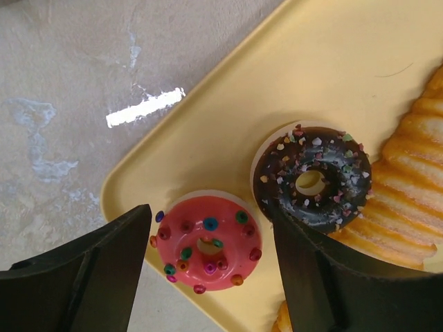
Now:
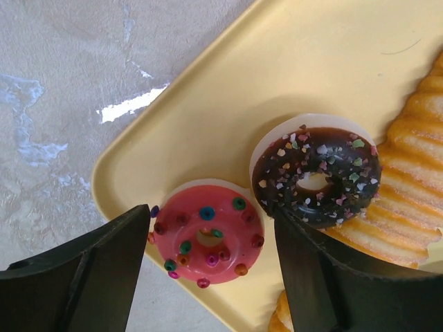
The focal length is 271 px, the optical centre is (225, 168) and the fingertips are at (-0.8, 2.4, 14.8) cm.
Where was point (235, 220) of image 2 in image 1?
[236, 232]
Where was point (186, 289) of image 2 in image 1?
[187, 297]
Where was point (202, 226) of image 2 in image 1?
[204, 235]
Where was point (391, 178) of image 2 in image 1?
[385, 195]
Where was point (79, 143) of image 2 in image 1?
[89, 161]
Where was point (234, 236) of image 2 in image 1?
[233, 248]
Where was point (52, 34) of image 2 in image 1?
[65, 61]
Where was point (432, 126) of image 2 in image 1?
[424, 146]
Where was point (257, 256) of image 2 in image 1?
[253, 268]
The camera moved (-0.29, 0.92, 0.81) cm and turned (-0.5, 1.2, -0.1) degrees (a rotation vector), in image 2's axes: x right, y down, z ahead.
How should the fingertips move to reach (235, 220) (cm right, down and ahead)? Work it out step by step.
Match in image 1: (236, 232)
Lens distortion: small
Corrected for the turn = (236, 232) rotated by (0.5, -1.2, 0.1) degrees = (230, 229)
Shift in y = 229 - 220 = 9 px, too small to triangulate
Estimated depth ≈ 14.7 cm
Right of the camera = (x - centre x) · depth / focal length = (235 - 225) · 14.7 / 271 = 0.5 cm
Down from the camera = (y - centre y) · depth / focal length = (220 - 168) · 14.7 / 271 = 2.8 cm
From the fingertips = (right, down, depth) - fingertips = (0.5, 2.8, 14.7) - (-0.8, 2.4, 14.8) = (1.3, 0.4, -0.1) cm
If I closed now, would that point be between the fingertips? yes
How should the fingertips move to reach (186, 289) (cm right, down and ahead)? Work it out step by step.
Match in image 1: (187, 297)
Lens distortion: small
Corrected for the turn = (187, 297) rotated by (0.5, -1.2, 0.1) degrees = (181, 294)
Shift in x = 181 - 186 = -5 px, too small to triangulate
Estimated depth ≈ 18.8 cm
Right of the camera = (x - centre x) · depth / focal length = (186 - 225) · 18.8 / 271 = -2.7 cm
Down from the camera = (y - centre y) · depth / focal length = (289 - 168) · 18.8 / 271 = 8.4 cm
From the fingertips = (right, down, depth) - fingertips = (-2.7, 8.4, 18.8) - (-0.8, 2.4, 14.8) = (-1.9, 6.0, 4.0) cm
If I closed now, would that point be between the fingertips? no
